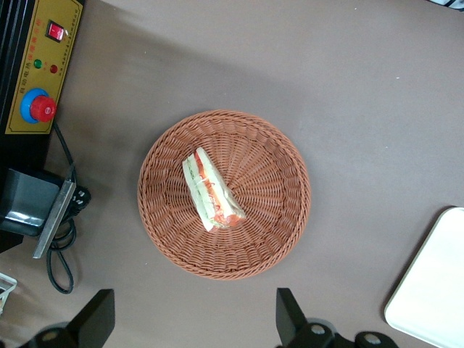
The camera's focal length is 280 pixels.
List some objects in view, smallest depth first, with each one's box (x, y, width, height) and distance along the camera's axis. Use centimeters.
wrapped sandwich: [183, 147, 63, 84], 44.0 cm
brown wicker basket: [138, 110, 172, 170], 50.4 cm
white rectangular tray: [385, 207, 79, 141], 53.7 cm

